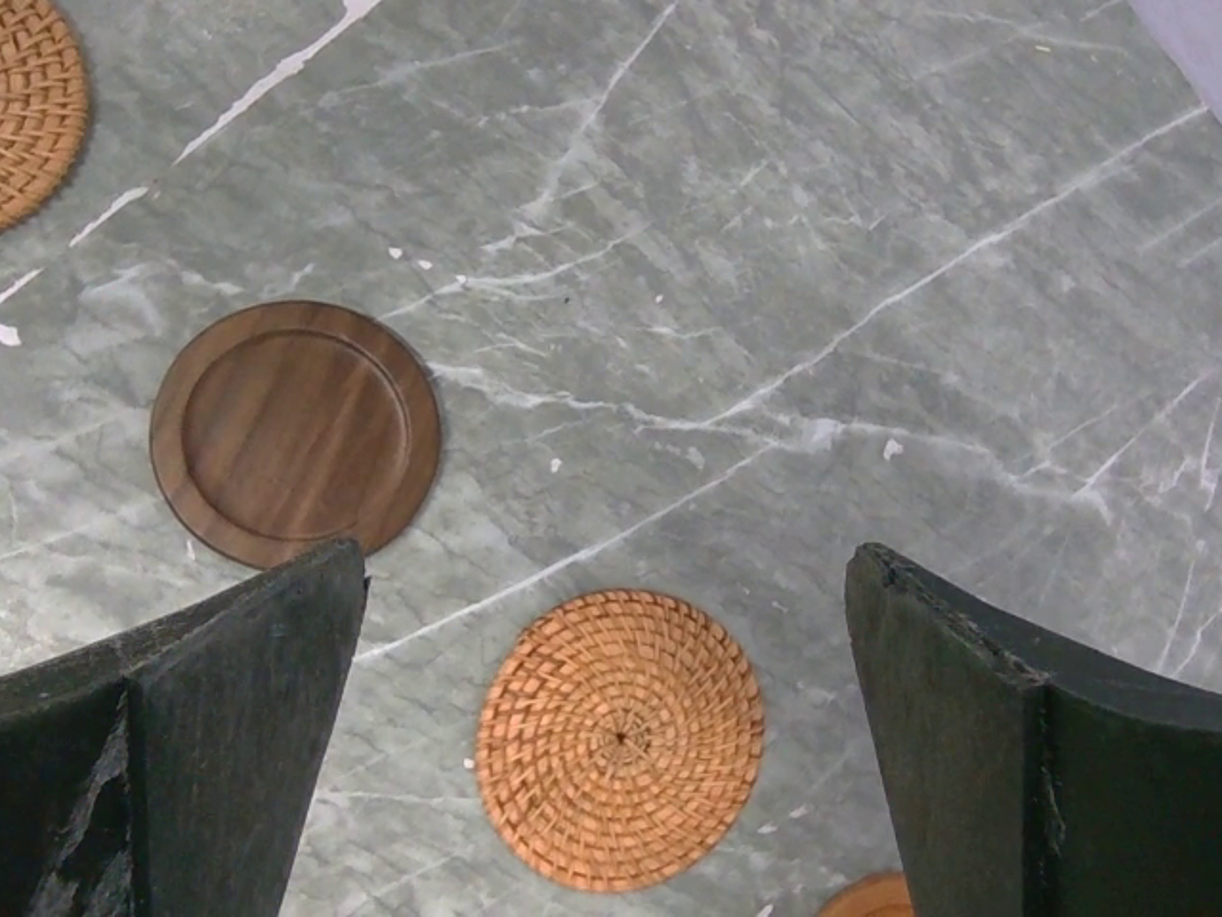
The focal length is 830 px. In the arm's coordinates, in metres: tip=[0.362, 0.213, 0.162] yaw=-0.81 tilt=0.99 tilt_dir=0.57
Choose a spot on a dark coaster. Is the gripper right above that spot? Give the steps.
Dark coaster: pixel (296, 411)
Going straight down, the gripper lands at: (505, 547)
Error right in the picture ~ -0.070 m
Error up in the picture ~ 0.044 m
Picture right, in the arm's axes = (cos(yaw), sin(yaw)) = (cos(-0.81), sin(-0.81)) = (0.689, -0.724)
Picture up, in the arm's axes = (-sin(yaw), cos(yaw)) = (0.724, 0.689)
Move = error right * picture right + error up * picture up = -0.070 * (0.689, -0.724) + 0.044 * (0.724, 0.689) = (-0.016, 0.081) m
New position = tip + move = (0.362, 0.213) + (-0.016, 0.081) = (0.346, 0.294) m
Length of the move = sqrt((-0.016)**2 + 0.081**2) = 0.083 m
Lined up (within 0.02 m)? 0.083 >= 0.02, so no
